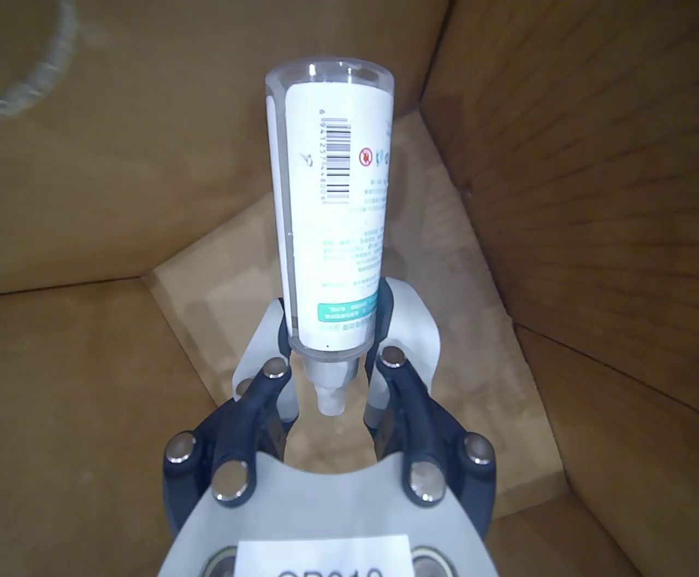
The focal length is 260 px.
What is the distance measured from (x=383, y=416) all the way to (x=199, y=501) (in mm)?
53

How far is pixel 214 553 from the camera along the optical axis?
4.8 centimetres

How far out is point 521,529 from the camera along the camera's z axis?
0.559 ft

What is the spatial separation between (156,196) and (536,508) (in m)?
0.305

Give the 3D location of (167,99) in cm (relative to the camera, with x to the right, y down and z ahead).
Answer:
(-5.6, -6.3, 8.0)

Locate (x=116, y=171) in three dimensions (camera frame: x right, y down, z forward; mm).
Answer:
(-87, -47, 96)

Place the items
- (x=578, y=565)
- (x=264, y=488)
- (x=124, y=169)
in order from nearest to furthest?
(x=264, y=488) < (x=124, y=169) < (x=578, y=565)

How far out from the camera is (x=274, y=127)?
75 millimetres

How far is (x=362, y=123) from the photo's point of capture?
2.84 inches

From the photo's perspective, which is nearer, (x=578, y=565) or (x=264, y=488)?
(x=264, y=488)

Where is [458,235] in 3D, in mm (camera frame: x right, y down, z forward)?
(72, -36, 161)

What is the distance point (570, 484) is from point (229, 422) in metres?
0.236

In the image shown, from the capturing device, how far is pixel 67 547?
0.368 ft

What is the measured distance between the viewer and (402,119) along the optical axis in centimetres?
15.8

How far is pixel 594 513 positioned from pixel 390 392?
7.57 inches

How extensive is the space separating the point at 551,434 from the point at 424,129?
21.8cm

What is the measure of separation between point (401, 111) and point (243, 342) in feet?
0.607

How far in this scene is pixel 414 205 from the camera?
0.162 meters

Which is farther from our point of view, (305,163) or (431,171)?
(431,171)

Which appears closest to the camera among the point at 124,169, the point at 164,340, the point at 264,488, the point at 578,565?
the point at 264,488

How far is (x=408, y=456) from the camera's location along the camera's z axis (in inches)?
2.44

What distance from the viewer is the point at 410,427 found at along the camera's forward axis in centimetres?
6.9

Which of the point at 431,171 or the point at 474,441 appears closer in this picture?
the point at 474,441
